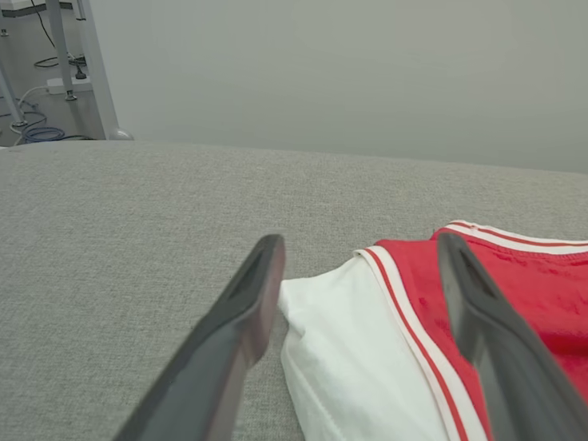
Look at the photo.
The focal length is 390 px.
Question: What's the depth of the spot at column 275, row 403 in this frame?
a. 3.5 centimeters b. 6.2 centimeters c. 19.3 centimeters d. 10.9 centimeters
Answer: c

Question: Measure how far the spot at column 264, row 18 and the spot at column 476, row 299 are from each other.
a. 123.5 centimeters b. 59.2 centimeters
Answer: b

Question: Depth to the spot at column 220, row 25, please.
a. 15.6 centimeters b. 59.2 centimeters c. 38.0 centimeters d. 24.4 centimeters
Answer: b

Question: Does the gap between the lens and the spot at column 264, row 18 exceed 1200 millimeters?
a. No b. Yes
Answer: a

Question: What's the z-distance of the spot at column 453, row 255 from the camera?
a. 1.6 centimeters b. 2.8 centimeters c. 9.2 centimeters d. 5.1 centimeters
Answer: c

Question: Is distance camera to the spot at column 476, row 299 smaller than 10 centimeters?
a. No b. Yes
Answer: b

